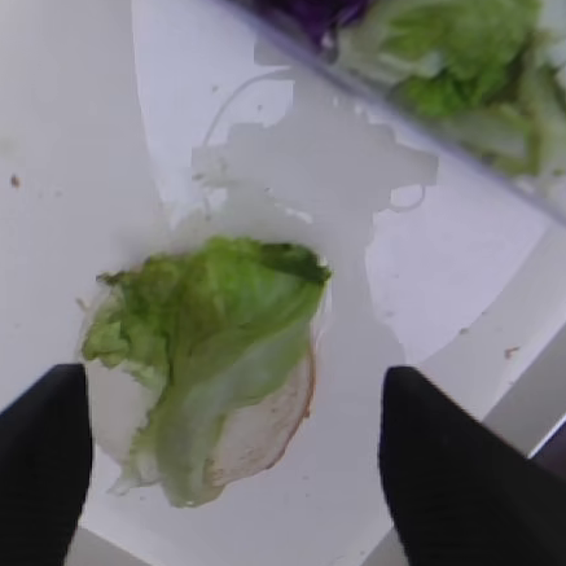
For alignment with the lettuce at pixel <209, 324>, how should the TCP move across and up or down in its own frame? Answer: left 0.009 m, then down 0.034 m
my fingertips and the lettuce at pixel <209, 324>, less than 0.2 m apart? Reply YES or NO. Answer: YES
